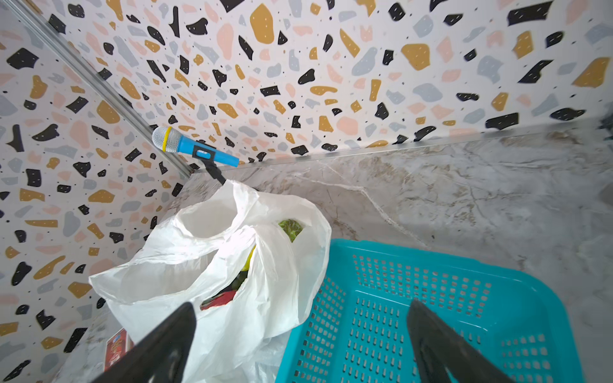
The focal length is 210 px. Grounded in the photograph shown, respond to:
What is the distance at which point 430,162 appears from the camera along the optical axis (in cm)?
47.8

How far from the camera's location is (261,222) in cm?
25.7

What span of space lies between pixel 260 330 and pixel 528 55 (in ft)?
1.94

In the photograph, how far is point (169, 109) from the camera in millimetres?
691

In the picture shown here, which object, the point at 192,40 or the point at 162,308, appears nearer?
the point at 162,308

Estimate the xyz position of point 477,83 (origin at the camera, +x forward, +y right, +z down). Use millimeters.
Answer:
(427, 349, -199)

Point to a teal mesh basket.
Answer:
(431, 265)

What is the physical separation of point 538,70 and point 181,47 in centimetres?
75.3

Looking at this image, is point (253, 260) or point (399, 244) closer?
point (253, 260)

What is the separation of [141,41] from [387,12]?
58.5 centimetres

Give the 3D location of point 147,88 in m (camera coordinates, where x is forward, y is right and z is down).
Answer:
(0.648, -0.468, -0.288)

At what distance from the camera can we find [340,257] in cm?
33.7

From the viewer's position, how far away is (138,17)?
501 millimetres

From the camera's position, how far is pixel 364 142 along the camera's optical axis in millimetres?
603

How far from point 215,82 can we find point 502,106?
676mm

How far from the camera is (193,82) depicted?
1.957 feet

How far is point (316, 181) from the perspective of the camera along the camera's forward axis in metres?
0.58

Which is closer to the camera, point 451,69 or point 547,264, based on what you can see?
point 547,264
